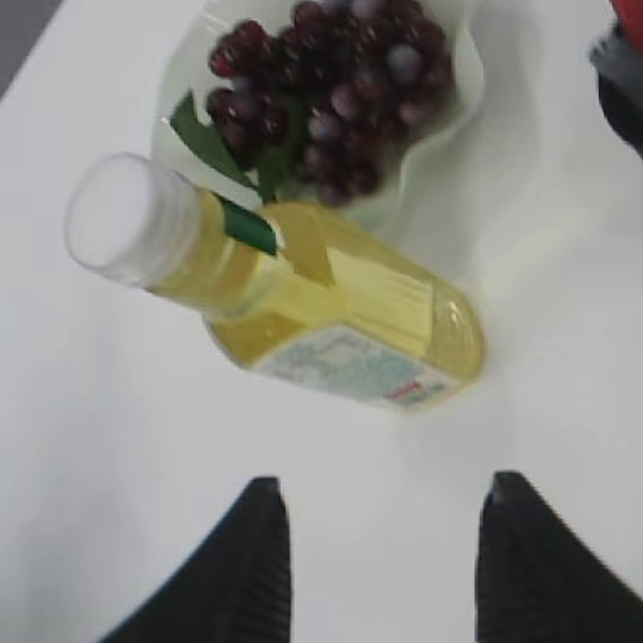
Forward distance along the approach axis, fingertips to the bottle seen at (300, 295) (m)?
0.175 m.

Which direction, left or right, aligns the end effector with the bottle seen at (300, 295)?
Left.

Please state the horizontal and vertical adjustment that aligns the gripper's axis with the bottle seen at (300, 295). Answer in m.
Left by 0.025 m, down by 0.040 m.

